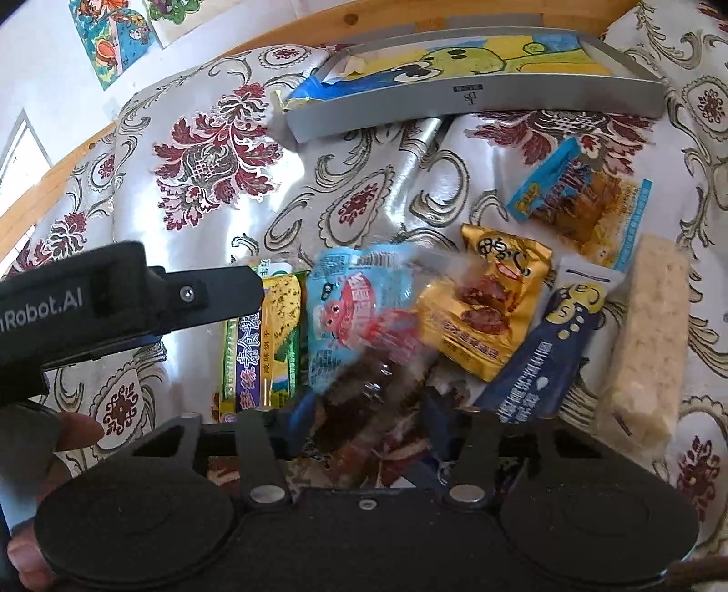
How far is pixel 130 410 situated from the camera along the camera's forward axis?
0.657 ft

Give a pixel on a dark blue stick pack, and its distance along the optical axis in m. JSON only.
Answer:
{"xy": [546, 355], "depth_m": 0.144}

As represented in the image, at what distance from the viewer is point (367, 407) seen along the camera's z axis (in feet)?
0.54

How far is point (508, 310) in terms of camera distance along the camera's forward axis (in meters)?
0.18

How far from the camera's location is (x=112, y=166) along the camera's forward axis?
31.8 centimetres

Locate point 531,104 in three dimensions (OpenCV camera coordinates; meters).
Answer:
(0.132, -0.169, 0.216)

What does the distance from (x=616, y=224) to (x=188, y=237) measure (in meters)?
0.34

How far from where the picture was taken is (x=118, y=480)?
49 millimetres

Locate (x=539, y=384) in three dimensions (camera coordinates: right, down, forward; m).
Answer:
(0.076, 0.031, 0.135)

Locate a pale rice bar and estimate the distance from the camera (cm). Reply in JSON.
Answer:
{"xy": [646, 346], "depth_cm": 11.0}

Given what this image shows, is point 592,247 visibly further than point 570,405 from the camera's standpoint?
Yes

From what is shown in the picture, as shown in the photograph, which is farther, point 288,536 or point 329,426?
point 329,426

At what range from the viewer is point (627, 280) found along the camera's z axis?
16.2 cm

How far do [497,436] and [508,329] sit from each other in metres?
0.11

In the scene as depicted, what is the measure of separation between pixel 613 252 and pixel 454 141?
14.2 centimetres

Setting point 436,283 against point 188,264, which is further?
point 188,264

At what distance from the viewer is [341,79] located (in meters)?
0.36

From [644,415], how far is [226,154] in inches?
15.12

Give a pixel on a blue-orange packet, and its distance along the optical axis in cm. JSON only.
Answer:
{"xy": [587, 201], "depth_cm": 17.8}

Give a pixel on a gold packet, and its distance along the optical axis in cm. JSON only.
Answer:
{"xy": [482, 310], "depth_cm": 18.1}

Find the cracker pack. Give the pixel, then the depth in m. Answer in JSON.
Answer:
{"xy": [269, 346], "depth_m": 0.189}

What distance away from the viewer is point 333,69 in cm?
36.5
